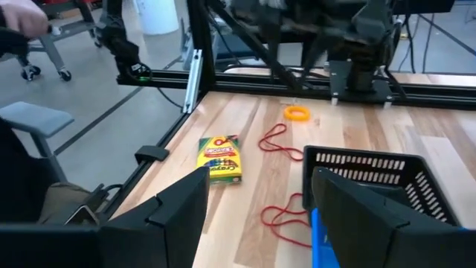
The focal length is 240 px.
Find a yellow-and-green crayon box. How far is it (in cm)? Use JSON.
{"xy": [219, 148], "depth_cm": 42.5}
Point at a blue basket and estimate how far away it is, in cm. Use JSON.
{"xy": [326, 257], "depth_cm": 27.1}
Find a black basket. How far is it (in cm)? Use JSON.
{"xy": [387, 171], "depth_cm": 33.6}
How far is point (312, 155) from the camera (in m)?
0.351
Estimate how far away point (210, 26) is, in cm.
54.1
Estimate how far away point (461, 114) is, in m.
0.479
